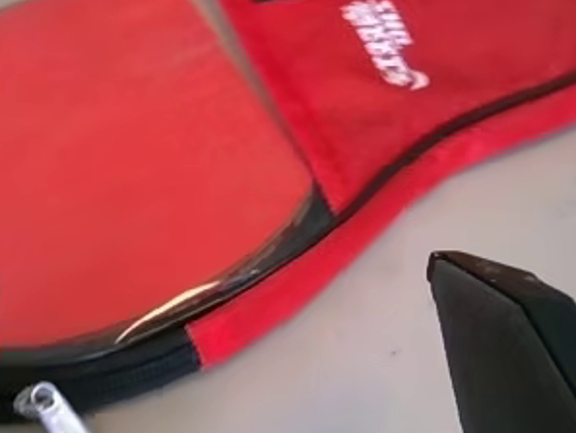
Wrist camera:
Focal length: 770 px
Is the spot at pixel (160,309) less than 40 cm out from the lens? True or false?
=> True.
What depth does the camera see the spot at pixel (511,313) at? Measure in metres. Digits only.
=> 0.10
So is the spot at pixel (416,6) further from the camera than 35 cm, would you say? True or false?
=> False.
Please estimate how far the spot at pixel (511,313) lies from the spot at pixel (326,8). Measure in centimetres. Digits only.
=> 20
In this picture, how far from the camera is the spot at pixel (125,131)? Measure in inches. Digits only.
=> 10
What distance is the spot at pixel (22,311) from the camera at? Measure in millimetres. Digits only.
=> 217
